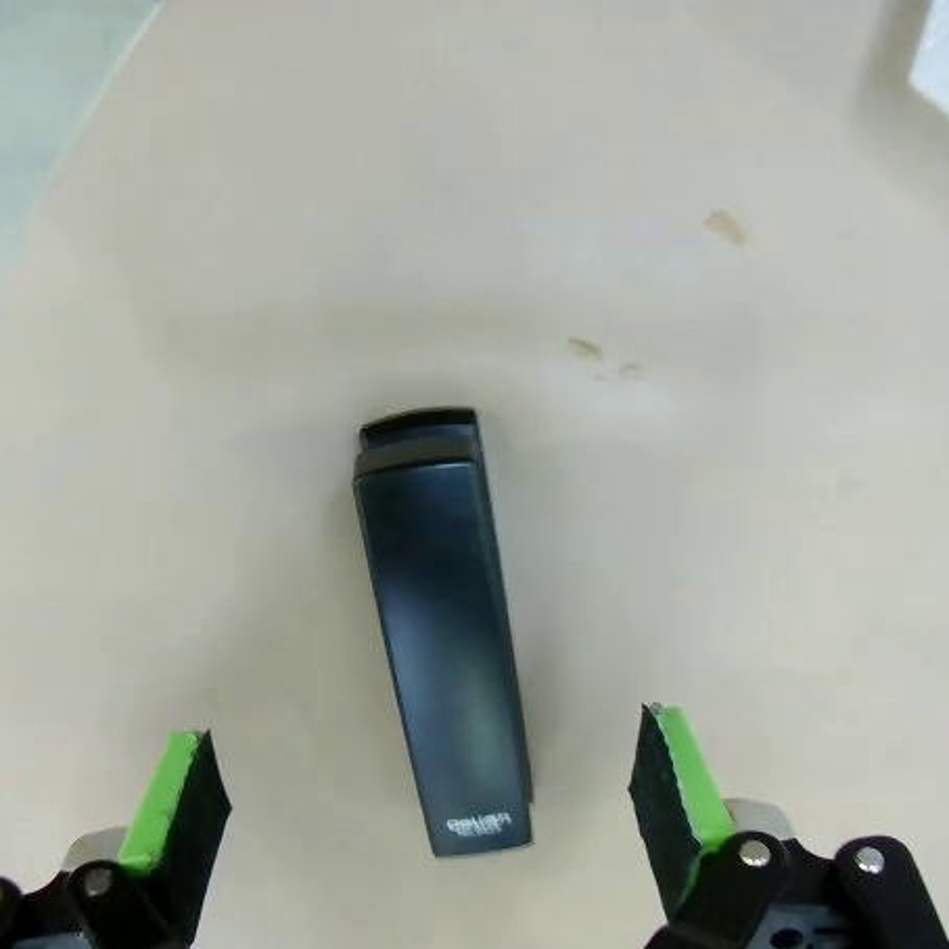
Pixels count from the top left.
[request] Work out how long the stapler is.
[reply] About 120 mm.
[request] How wide is the stapler where the fingers would close on it?
[reply] About 27 mm.
[request] Camera-to-stapler range?
[reply] About 163 mm.
